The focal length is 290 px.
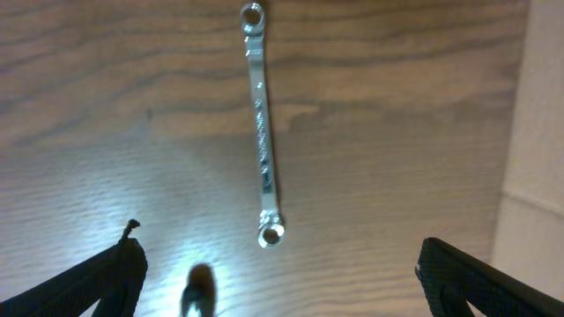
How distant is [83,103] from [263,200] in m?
0.14

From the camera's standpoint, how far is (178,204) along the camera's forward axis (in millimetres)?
207

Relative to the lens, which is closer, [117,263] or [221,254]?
[117,263]

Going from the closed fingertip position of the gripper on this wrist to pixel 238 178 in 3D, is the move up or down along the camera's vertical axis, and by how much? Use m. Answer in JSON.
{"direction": "up", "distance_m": 0.020}

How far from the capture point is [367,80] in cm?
20.0

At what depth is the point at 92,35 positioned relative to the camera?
0.576 ft

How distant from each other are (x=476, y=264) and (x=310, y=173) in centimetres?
14.2

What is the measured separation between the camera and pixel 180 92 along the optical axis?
7.44 inches

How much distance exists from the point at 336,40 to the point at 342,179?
0.10m

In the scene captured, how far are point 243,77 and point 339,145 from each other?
8.3 cm

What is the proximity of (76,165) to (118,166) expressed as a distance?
0.090 feet

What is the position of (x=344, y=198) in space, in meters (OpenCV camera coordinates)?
(0.050, 0.032, 0.220)

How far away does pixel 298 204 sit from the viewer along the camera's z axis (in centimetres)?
21.7

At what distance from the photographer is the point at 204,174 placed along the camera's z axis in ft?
0.67

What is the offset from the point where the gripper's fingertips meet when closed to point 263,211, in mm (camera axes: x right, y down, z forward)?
(-12, 5, 116)

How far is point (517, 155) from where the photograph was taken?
0.23 m

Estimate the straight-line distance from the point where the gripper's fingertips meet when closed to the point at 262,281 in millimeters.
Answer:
150

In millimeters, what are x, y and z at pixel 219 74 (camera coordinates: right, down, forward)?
(-39, -55, 189)

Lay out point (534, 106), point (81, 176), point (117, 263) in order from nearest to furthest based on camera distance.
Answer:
point (117, 263) < point (81, 176) < point (534, 106)

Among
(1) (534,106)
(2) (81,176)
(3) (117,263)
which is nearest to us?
(3) (117,263)

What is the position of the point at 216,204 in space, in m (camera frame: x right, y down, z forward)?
(-0.046, 0.035, 0.210)

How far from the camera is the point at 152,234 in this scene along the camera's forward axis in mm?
210

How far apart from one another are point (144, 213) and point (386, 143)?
7.27 inches

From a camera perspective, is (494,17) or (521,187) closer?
(494,17)

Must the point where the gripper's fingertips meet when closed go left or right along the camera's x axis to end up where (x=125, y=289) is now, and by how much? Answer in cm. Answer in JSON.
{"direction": "left", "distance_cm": 4.7}

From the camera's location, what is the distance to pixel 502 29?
0.663 ft

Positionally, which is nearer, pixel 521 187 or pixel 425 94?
pixel 425 94
